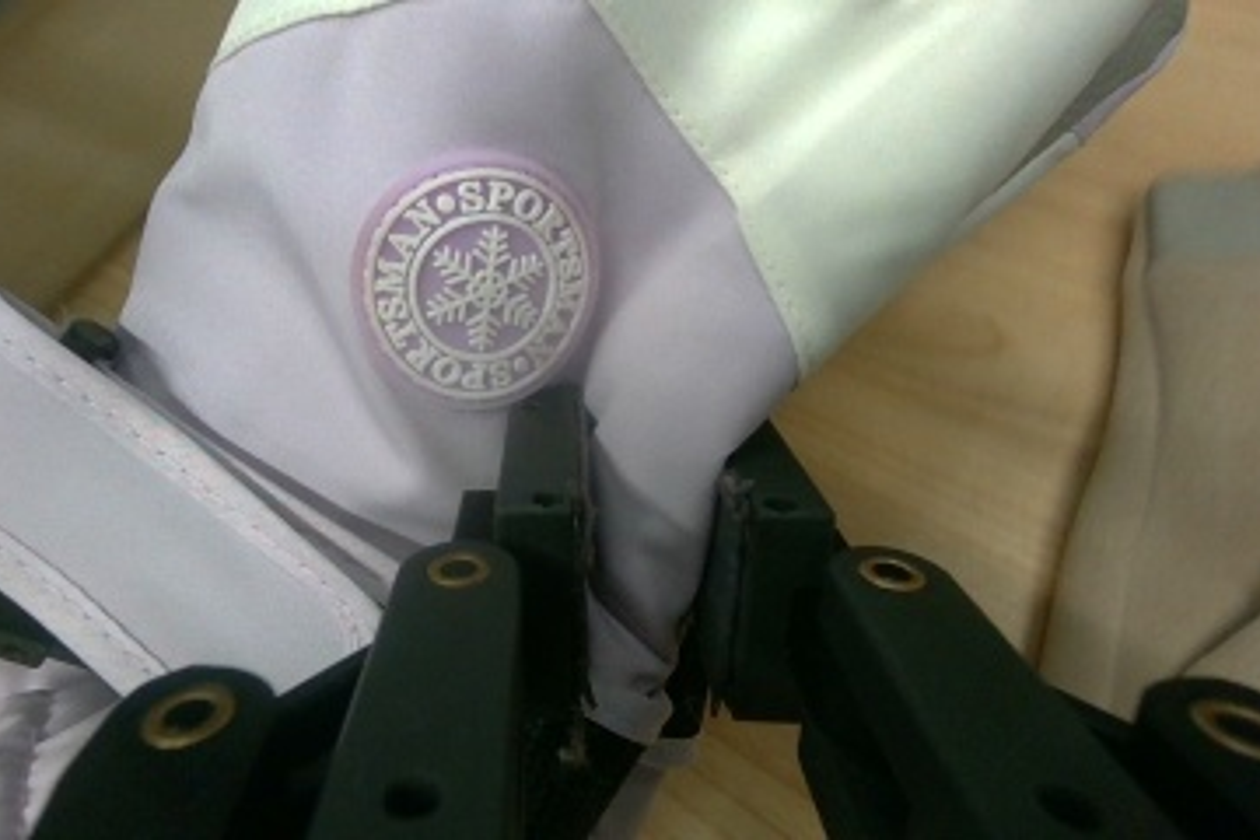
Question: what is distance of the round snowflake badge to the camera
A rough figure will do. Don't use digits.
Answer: Eighty-four millimetres.

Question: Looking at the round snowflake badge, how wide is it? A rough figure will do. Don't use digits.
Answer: Twenty-six millimetres.

